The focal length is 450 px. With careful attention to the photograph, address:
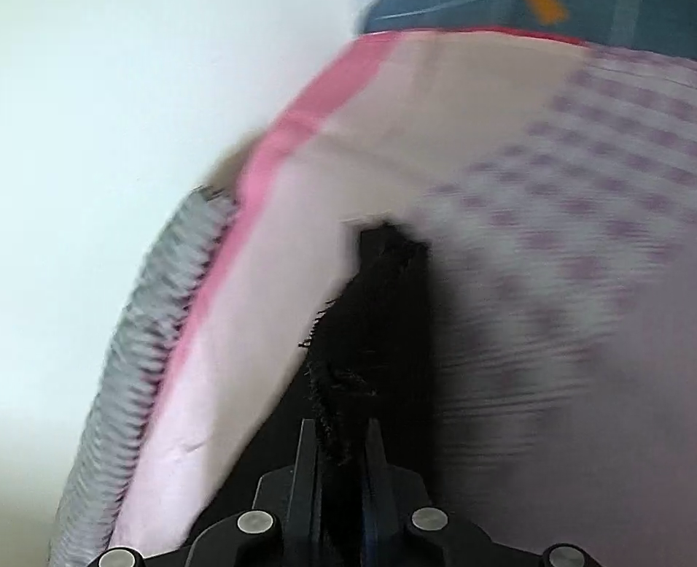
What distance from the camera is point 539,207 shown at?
0.613ft

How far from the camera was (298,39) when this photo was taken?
0.598 metres

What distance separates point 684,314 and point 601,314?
31mm

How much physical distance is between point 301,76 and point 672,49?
53.0 centimetres

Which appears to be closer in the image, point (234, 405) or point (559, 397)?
point (559, 397)

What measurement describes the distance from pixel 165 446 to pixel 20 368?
363 millimetres

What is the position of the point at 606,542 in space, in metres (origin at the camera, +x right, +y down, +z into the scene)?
(0.080, 0.077, 0.104)

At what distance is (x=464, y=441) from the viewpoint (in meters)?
0.165

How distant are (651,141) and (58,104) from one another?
67.1 cm

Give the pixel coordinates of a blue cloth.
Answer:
[594, 6]

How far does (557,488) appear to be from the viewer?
0.127 metres

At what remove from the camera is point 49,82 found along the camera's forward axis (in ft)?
1.606

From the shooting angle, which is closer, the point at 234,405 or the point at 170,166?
the point at 234,405

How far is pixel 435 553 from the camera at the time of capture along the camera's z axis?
0.068 meters

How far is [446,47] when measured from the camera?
1.150 feet

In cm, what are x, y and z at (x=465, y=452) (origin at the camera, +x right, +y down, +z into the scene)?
(4.6, 6.4, 16.2)

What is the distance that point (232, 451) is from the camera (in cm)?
32.0

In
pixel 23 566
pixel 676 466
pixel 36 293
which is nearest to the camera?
pixel 676 466
